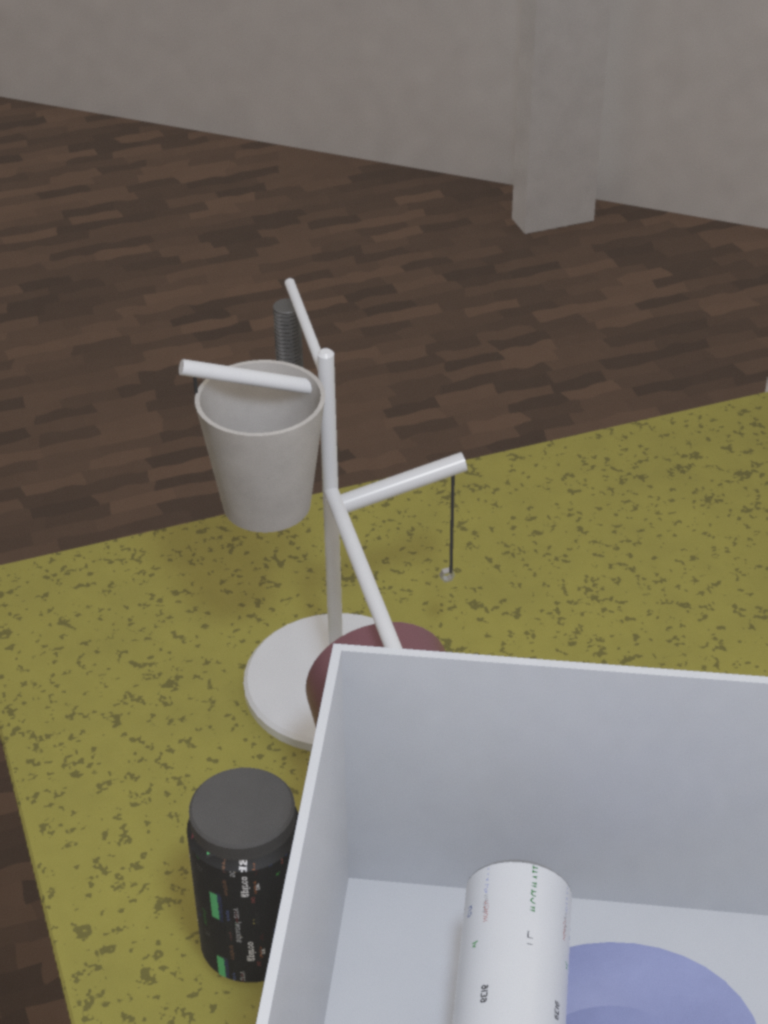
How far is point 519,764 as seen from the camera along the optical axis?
1080mm

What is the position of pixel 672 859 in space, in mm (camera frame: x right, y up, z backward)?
(190, -229, -1121)

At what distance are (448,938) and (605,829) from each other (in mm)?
129

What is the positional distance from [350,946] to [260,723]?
0.698ft

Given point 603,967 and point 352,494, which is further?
point 352,494

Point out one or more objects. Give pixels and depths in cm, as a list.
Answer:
- jar (240, 867): 103.3 cm

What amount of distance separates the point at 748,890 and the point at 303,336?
231.1cm

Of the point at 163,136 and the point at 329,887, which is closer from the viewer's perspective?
the point at 329,887

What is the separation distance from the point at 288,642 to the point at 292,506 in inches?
9.04

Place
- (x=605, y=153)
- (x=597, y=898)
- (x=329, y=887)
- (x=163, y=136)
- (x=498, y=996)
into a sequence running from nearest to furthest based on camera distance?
(x=498, y=996) < (x=329, y=887) < (x=597, y=898) < (x=605, y=153) < (x=163, y=136)

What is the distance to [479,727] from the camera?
1.063m

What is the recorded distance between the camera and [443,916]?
114.7 centimetres

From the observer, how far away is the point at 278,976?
2.820 feet

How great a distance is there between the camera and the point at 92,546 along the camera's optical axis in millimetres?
1452

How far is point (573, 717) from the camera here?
104.8 centimetres

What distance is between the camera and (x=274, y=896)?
105.7cm

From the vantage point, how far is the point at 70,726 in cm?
129.0

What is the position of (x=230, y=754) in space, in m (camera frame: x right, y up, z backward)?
(-0.114, -0.180, -1.266)
